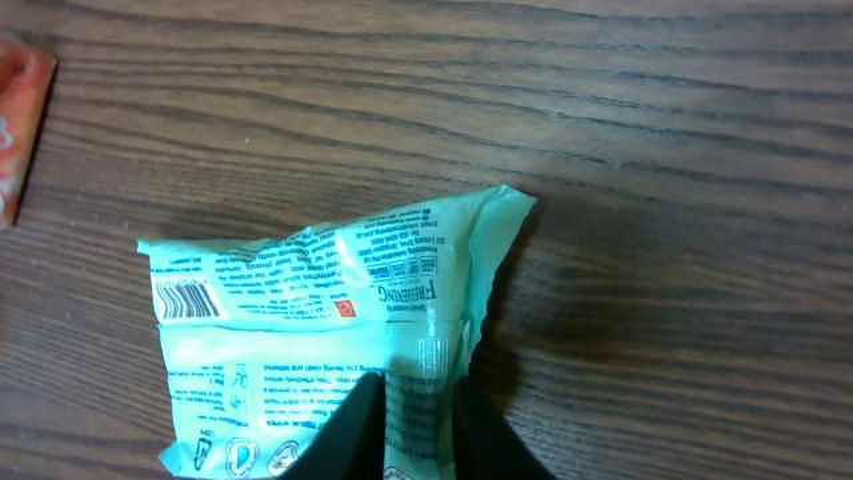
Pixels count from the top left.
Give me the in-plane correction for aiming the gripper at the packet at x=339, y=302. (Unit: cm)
2.1 cm left, 1.1 cm up

